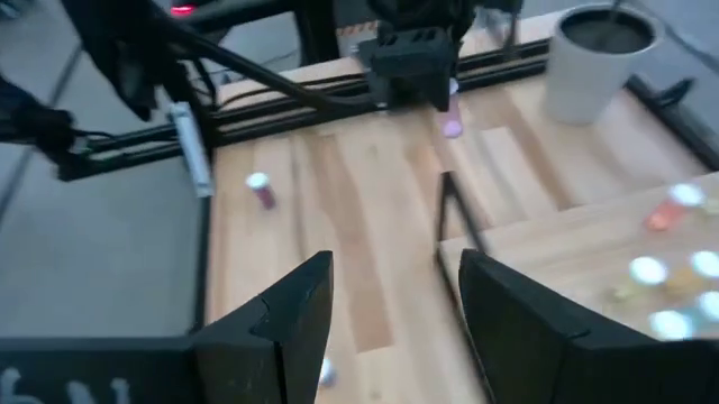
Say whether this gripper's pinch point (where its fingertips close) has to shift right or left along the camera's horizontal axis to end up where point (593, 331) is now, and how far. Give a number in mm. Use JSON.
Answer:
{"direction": "right", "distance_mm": 27}

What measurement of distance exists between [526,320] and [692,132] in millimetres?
676

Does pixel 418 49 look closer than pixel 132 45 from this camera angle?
Yes

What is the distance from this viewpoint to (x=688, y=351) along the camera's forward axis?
3.8cm

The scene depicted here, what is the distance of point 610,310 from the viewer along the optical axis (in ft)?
1.271

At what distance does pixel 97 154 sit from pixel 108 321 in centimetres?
81.5

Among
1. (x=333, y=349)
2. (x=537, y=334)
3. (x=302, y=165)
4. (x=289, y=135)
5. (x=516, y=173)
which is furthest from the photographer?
(x=289, y=135)

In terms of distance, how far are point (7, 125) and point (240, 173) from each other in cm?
29.9

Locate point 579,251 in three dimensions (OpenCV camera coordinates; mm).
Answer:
(253, 59, 429)

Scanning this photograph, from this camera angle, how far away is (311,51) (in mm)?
960

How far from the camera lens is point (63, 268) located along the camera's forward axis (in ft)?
4.169

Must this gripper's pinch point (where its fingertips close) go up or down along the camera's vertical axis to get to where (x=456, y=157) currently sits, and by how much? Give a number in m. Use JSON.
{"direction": "up", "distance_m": 0.089}

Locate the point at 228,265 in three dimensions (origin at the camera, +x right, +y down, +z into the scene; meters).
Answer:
(-0.191, 0.088, 0.505)

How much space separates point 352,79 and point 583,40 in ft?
1.252

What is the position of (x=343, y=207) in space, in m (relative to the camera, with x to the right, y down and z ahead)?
(-0.034, 0.008, 0.547)

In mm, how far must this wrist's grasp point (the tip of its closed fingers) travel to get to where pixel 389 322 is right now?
359

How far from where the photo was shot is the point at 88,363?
0.035m

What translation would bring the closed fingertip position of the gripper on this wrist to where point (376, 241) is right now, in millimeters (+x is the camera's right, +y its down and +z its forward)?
(5, 37, 400)

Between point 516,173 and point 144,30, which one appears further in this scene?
point 516,173

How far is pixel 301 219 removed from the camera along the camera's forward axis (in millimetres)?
539

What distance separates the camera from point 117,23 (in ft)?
1.494

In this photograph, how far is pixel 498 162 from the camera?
57.1cm

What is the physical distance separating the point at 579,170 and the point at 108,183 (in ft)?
5.484

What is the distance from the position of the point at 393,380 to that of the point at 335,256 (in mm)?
173

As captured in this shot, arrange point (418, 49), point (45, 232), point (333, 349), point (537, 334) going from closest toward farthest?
1. point (537, 334)
2. point (418, 49)
3. point (333, 349)
4. point (45, 232)

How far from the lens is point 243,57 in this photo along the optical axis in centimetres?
54.0

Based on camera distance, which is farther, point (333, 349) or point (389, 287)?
point (389, 287)
